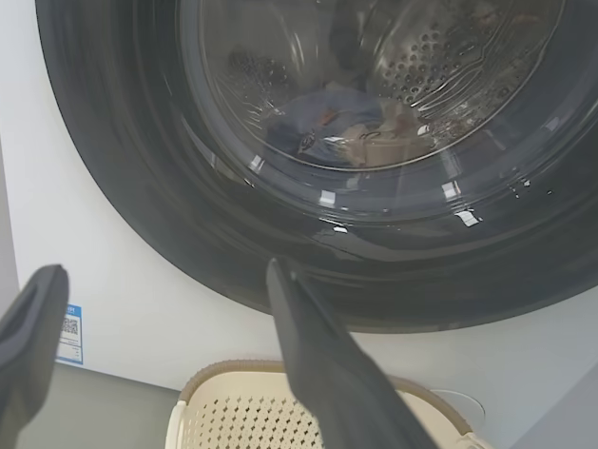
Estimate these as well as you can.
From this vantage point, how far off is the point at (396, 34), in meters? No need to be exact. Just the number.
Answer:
0.35
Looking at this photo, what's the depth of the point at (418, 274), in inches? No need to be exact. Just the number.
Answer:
16
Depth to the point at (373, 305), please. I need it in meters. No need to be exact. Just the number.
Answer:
0.41
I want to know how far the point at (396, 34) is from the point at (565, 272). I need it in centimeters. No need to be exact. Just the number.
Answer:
21
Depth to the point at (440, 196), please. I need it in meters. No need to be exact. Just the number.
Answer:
0.41
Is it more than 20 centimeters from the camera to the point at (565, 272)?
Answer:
yes
